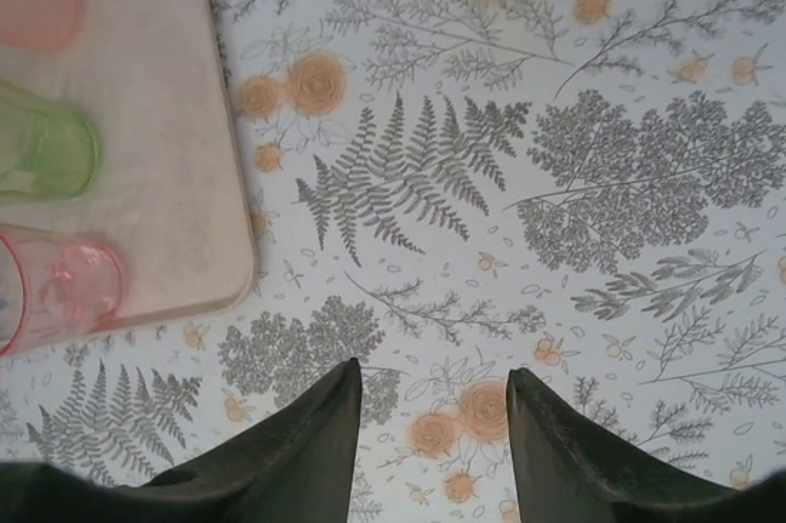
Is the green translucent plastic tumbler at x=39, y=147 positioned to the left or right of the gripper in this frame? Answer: Left.
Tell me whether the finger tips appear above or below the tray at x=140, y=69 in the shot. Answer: Below.
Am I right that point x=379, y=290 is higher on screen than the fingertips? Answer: Yes.
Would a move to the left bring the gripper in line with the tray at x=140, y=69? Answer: Yes.
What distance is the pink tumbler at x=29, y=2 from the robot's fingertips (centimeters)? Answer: 38.6 centimeters.
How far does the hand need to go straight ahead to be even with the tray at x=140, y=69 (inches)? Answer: 11.2 inches.
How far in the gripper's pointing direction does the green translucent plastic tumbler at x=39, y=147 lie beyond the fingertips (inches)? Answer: 8.1 inches.
